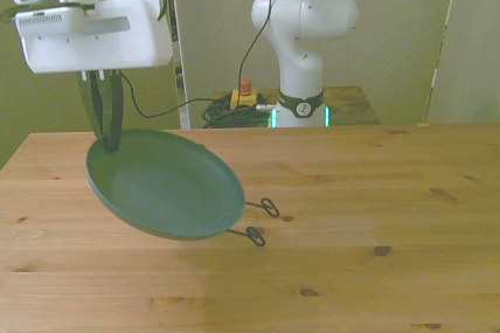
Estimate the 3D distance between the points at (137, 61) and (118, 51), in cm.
2.5
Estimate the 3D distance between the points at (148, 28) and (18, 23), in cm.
18.5
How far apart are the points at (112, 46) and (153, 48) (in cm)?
5.4
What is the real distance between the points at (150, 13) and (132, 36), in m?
0.032
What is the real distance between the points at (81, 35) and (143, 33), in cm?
8.6
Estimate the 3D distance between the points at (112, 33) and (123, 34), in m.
0.014
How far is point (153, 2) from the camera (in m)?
0.480
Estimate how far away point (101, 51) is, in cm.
51.2
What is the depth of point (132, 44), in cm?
49.0
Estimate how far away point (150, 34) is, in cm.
47.7
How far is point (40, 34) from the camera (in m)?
0.544
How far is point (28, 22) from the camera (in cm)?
54.4
